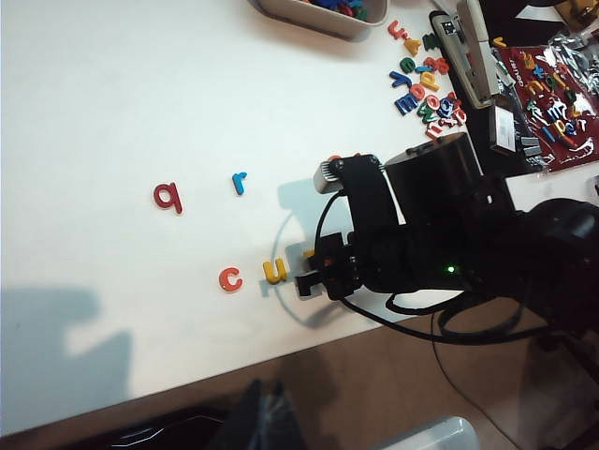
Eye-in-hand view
**Question:** What is the direct line distance between the spot at (538, 122) and the spot at (514, 34)? In inches, please.
**Answer:** 6.7 inches

**Question:** Estimate the distance that separates the spot at (459, 82) and the spot at (537, 345). In inches, please.
**Answer:** 52.8 inches

**Question:** So how far away from us is the spot at (537, 345) in this picture? In inches, please.
**Answer:** 64.0 inches

